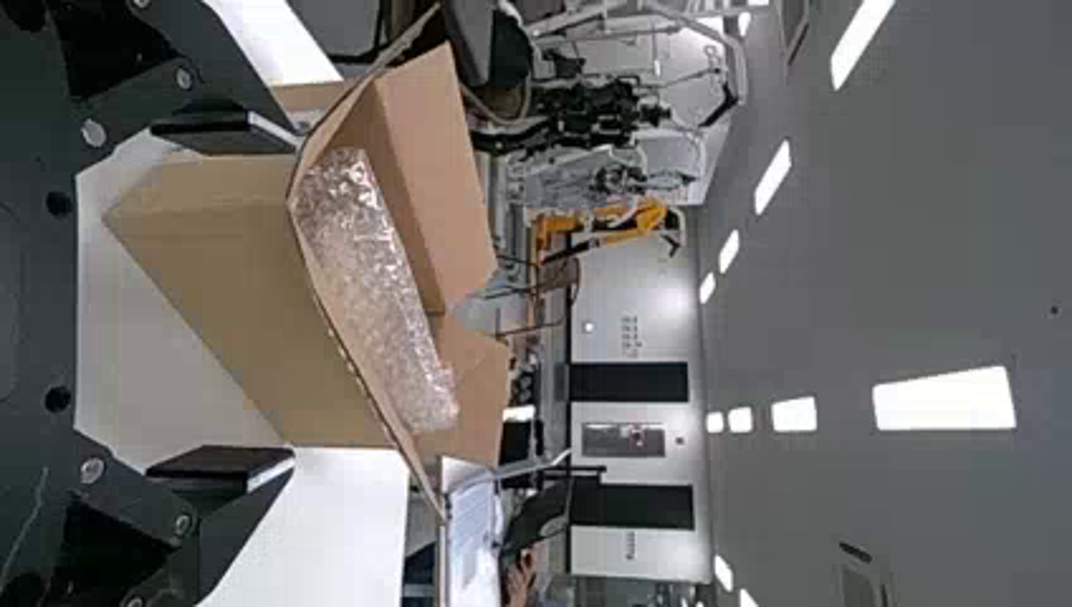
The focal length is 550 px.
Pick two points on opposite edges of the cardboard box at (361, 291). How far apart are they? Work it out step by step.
Real size ≈ 25.4 cm
Opposite edges: (199, 334), (493, 257)
Size in the image = sqrt((493 - 199)^2 + (334 - 257)^2) = 304 px
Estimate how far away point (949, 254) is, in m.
2.79
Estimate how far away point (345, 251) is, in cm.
30.1
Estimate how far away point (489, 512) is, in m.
1.50
